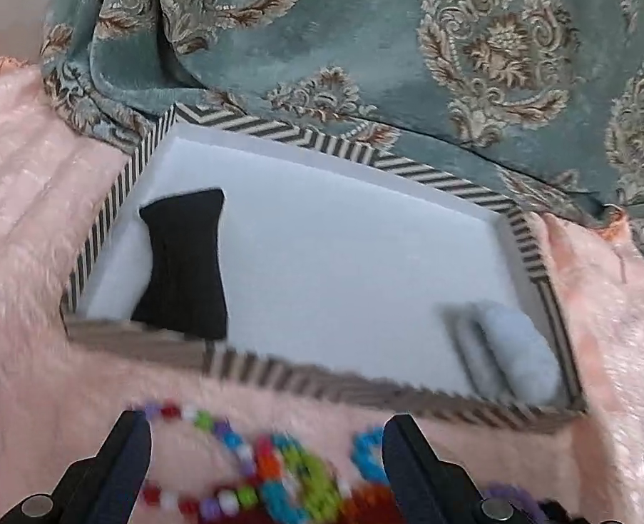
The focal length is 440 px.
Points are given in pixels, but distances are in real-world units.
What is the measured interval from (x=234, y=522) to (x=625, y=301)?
1.647 feet

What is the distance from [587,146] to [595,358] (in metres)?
0.297

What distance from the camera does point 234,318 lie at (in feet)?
0.837

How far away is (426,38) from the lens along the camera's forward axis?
41.3cm

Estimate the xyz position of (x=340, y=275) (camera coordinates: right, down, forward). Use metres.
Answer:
(0.013, 0.010, 0.307)

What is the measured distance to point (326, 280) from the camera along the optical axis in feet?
0.981

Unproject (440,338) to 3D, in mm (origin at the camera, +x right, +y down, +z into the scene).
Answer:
(83, 51, 296)

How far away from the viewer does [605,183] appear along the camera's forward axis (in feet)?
1.803

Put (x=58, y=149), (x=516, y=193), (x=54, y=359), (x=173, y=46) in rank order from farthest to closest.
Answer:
(x=516, y=193) → (x=173, y=46) → (x=58, y=149) → (x=54, y=359)

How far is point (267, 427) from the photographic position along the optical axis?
215 mm

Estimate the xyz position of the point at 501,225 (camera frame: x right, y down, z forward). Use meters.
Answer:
(0.179, -0.039, 0.412)

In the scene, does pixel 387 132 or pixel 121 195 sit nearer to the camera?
pixel 121 195

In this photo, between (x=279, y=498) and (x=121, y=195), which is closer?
(x=279, y=498)

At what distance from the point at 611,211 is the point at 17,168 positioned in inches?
28.93

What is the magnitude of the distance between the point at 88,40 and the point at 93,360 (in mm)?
319

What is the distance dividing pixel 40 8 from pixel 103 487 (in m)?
0.536

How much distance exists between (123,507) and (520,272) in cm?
36.6

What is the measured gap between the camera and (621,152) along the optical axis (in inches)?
20.73

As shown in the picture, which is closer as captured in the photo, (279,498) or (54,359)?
(279,498)

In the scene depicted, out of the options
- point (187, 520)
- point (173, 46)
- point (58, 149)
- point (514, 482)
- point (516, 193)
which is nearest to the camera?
point (187, 520)

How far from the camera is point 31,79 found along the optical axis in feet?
1.145

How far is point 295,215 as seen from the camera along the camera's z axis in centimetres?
33.7

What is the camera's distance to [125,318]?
0.232m
